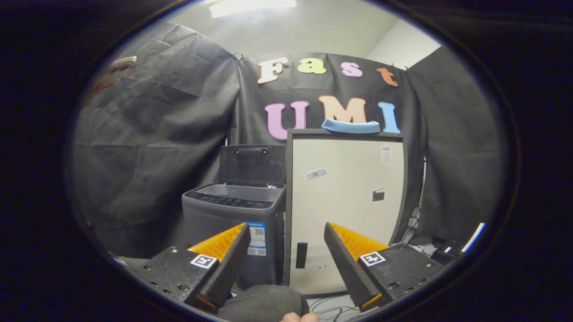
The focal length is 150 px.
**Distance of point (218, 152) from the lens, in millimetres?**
Seen from the camera, point (218, 152) lies at a depth of 858 mm.

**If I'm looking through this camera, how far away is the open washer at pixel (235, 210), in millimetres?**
The open washer at pixel (235, 210) is at a depth of 387 mm.

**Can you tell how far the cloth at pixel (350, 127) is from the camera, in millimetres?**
The camera sees the cloth at pixel (350, 127) at a depth of 350 mm.

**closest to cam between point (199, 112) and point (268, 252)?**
In the comparison between point (199, 112) and point (268, 252), the closer to the camera is point (268, 252).

